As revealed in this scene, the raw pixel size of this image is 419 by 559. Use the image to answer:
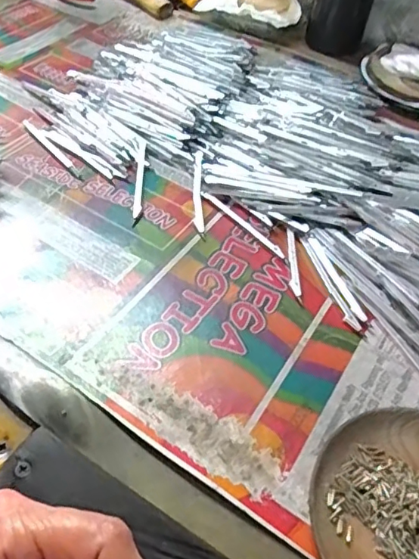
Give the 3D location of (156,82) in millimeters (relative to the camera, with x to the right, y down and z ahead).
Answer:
(-48, -181, 480)

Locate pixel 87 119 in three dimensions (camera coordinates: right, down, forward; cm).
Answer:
(-10.8, -14.1, 45.9)

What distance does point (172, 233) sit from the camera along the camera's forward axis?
1.311ft

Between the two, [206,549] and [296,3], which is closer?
[206,549]

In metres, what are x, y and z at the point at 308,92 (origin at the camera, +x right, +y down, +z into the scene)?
(0.090, -0.171, 0.486)

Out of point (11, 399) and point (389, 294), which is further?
point (389, 294)

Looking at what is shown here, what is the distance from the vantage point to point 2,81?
19.74 inches

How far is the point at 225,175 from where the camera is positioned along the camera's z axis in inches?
17.06

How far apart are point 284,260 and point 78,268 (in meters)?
0.15

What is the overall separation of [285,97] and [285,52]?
0.515 feet

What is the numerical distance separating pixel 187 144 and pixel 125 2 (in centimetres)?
29.7

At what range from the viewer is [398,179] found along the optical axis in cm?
41.4

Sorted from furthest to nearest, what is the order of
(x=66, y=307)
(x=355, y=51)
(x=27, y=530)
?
(x=355, y=51)
(x=66, y=307)
(x=27, y=530)

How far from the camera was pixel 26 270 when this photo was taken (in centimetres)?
35.9

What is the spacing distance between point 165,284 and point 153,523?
0.15 m

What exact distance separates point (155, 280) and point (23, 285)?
88mm

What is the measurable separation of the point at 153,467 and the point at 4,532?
10.6cm

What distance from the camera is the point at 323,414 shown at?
0.32m

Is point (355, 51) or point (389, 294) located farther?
point (355, 51)

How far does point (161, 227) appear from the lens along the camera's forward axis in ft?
1.32

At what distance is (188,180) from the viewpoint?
0.44 metres

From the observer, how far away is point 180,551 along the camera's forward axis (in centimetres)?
25.2

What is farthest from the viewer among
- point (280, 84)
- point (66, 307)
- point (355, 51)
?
point (355, 51)
